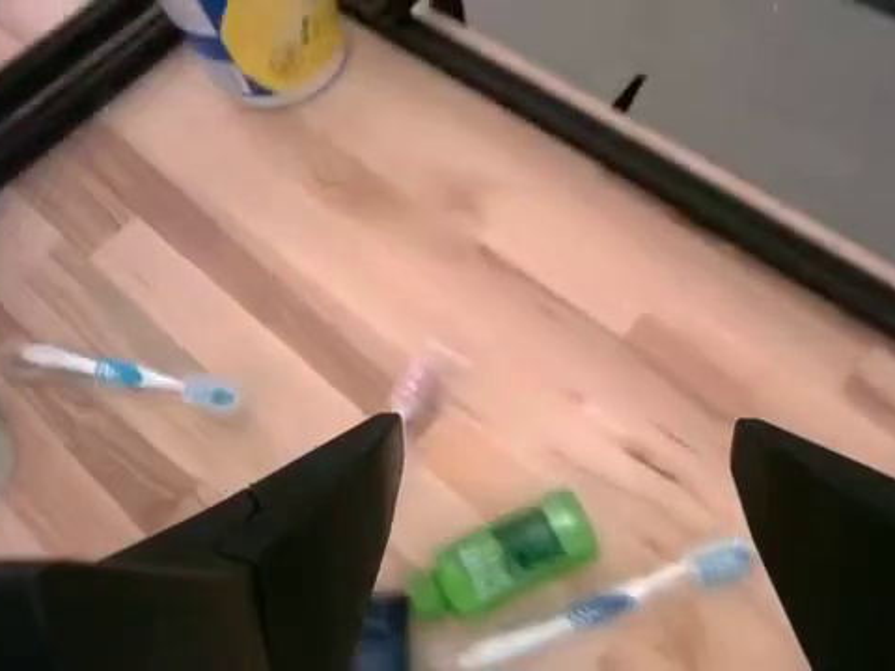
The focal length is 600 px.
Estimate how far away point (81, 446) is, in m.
0.359
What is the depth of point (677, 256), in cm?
37.4
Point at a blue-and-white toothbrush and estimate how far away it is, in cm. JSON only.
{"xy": [202, 390], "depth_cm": 36.2}
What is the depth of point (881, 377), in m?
0.338
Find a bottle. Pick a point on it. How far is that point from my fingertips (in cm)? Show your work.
Where the fingertips would meet: pixel (569, 441), depth ≈ 10.9 cm
Bottle: pixel (537, 541), depth ≈ 30.0 cm
Forward = object depth - fingertip depth = 30.0 - 10.9 = 19.1 cm
Right of the fingertips ≈ 0.3 cm
Down from the fingertips ≈ 8.2 cm
Distance = √(forward² + right² + down²) = √(19.1² + 0.3² + 8.2²) = 20.8 cm
